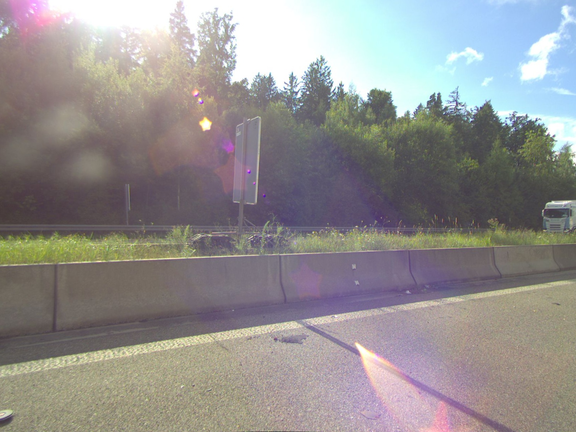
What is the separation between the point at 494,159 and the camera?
52.7 meters

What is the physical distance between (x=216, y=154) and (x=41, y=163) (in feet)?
36.9

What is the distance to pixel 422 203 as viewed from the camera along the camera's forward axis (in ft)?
138

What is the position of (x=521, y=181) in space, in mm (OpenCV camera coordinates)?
(35656, -5052, 54926)

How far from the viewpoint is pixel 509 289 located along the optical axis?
25.9ft

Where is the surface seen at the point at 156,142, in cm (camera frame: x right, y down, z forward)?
(-908, -487, 2428)

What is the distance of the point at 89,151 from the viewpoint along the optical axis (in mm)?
22081

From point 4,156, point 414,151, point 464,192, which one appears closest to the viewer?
point 4,156

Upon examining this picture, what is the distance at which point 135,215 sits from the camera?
2547cm

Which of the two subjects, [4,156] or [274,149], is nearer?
[4,156]

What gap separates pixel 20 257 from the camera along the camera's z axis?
15.6 feet

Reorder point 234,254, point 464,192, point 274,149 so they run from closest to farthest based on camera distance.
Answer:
point 234,254 < point 274,149 < point 464,192

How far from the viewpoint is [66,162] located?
74.2ft

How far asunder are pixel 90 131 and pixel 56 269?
20.6 meters

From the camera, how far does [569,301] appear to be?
22.5 ft

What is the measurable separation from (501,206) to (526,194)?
7318 mm

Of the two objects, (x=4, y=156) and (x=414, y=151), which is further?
(x=414, y=151)

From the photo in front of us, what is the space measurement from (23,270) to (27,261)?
0.45 ft

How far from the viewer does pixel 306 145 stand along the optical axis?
36312mm

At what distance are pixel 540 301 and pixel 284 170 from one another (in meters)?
25.4

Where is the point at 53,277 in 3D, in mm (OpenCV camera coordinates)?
(-3146, 792, 4683)

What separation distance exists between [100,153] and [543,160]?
2417 inches

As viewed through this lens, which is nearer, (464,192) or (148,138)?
(148,138)
